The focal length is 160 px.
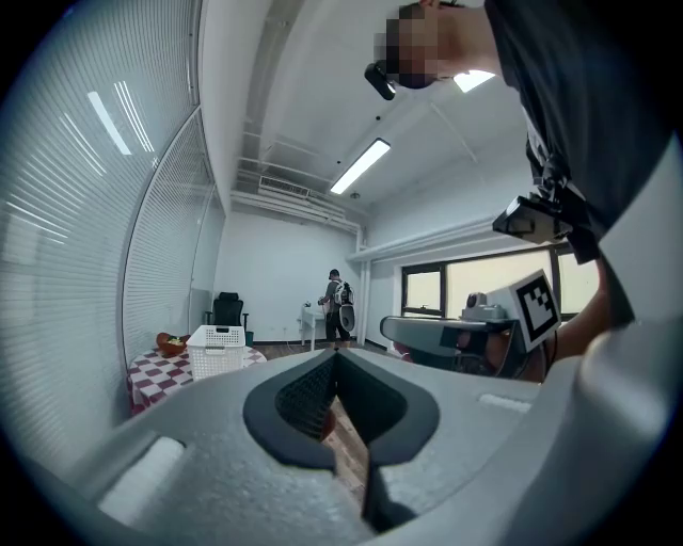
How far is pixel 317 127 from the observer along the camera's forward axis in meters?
1.829

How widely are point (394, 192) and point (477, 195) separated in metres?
1.678

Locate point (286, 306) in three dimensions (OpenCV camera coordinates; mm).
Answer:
(-1054, 714, 3112)

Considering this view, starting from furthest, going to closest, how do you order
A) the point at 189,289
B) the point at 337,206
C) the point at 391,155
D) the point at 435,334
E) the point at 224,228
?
1. the point at 337,206
2. the point at 224,228
3. the point at 391,155
4. the point at 189,289
5. the point at 435,334

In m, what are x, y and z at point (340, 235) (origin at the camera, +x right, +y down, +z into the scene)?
(0.049, -0.884, 3.867)

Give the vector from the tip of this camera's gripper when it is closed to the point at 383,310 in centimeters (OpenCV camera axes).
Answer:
(96.2, 81.0, 325.7)

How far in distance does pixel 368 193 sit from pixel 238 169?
2604 mm

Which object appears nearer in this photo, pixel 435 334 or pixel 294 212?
pixel 435 334

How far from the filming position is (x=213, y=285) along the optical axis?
2378mm

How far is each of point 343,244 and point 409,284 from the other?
70.30 inches

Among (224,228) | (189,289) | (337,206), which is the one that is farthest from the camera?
(337,206)

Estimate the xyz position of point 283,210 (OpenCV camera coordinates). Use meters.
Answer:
(-1.078, -1.180, 2.924)

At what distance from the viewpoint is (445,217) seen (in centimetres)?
221.4

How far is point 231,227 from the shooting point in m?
2.684

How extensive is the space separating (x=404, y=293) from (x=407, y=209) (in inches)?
67.65

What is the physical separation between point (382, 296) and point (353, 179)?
2.416m

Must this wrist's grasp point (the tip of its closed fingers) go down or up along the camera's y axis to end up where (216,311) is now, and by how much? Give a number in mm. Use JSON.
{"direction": "down", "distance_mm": 636}

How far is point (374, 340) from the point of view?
346.5cm

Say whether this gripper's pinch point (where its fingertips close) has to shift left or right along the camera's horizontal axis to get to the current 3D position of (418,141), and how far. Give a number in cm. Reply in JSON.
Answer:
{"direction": "right", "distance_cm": 116.5}

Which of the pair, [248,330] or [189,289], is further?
[248,330]

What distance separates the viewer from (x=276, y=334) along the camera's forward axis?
297.0cm

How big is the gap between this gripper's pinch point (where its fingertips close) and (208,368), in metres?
0.766

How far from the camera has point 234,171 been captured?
7.048 ft

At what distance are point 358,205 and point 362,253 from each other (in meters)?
1.226

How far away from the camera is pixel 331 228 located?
375.8 cm

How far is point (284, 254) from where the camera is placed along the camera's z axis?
3.182m
